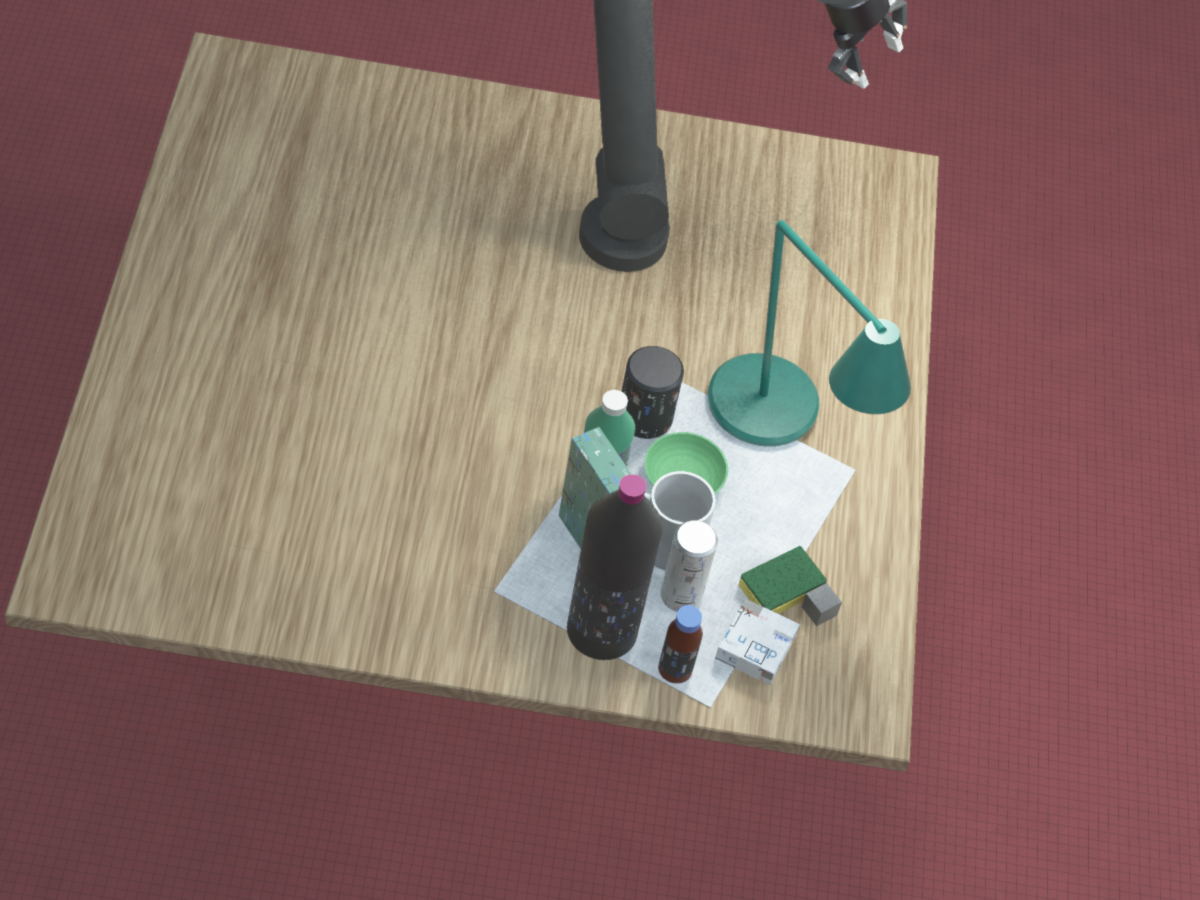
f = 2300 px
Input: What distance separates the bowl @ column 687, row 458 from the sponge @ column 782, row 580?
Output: 0.22 m
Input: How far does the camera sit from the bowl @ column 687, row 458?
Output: 2.97 m
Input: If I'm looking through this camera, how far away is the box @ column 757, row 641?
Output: 2.80 m
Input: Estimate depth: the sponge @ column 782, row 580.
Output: 2.86 m
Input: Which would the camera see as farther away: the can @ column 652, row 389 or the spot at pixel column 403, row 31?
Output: the spot at pixel column 403, row 31
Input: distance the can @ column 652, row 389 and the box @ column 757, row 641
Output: 0.35 m
